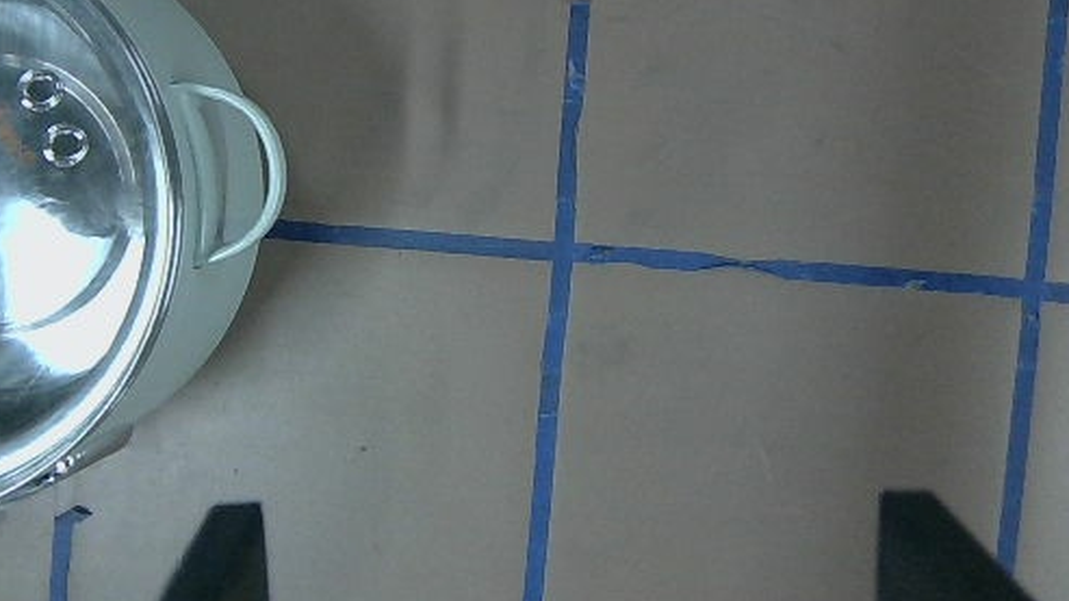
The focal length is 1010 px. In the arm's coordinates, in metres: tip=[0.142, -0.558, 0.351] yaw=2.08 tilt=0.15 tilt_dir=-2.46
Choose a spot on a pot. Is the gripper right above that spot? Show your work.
Pot: pixel (40, 176)
Where the gripper would land: (536, 295)
Error right in the image ≈ -0.234 m
Error up in the image ≈ 0.065 m
Image right, in the arm's axes = (cos(yaw), sin(yaw)) = (cos(2.08), sin(2.08)) = (-0.487, 0.873)
Image up, in the arm's axes = (-sin(yaw), cos(yaw)) = (-0.873, -0.487)
Move = error right × image right + error up × image up = -0.234 × (-0.487, 0.873) + 0.065 × (-0.873, -0.487) = (0.057, -0.236) m
New position = tip + move = (0.142, -0.558) + (0.057, -0.236) = (0.199, -0.794) m
Distance to move = √(0.057² + (-0.236)²) = 0.243 m
Lined up (within 0.02 m)? 0.243 ≥ 0.02, so no
